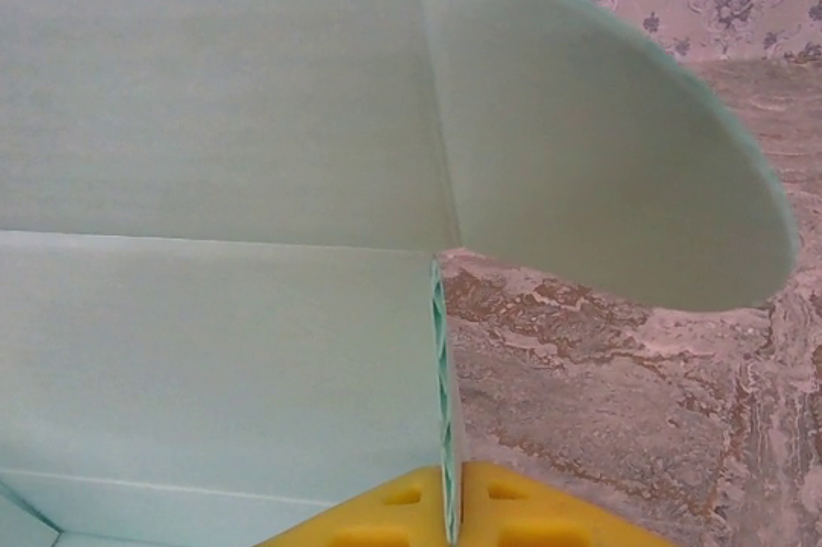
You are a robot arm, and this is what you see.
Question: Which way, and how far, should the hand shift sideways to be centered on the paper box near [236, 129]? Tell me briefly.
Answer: Probably 2.3 centimetres to the left.

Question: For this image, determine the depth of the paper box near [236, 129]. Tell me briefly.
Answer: 6.2 centimetres, roughly.

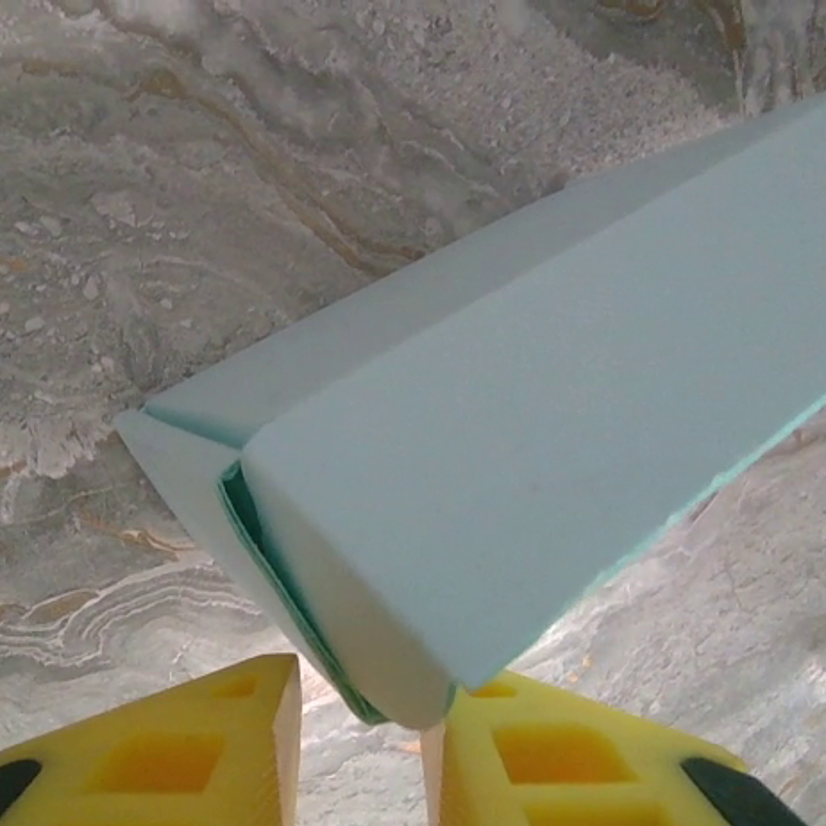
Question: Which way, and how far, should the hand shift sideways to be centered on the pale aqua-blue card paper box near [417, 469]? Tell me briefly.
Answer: Probably 0.6 centimetres to the right.

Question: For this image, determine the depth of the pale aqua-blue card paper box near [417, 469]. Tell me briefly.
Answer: 7.7 centimetres, roughly.

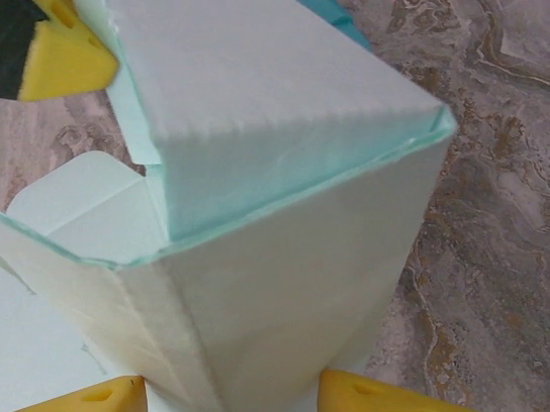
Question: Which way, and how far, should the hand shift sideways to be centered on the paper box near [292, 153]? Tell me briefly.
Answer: Probably 0.8 centimetres to the right.

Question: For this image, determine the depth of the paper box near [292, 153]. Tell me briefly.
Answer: 5.8 centimetres, roughly.

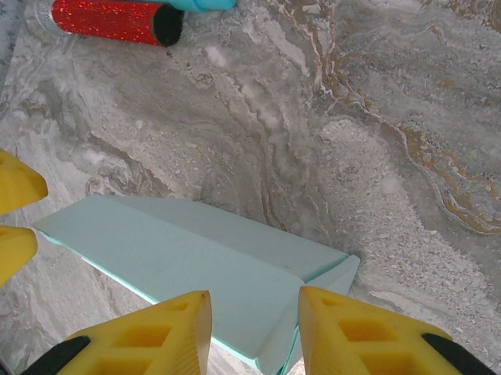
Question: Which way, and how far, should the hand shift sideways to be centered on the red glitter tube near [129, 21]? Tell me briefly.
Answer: Probably 12.5 centimetres to the left.

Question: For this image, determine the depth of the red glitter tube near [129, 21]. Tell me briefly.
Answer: 31.1 centimetres, roughly.

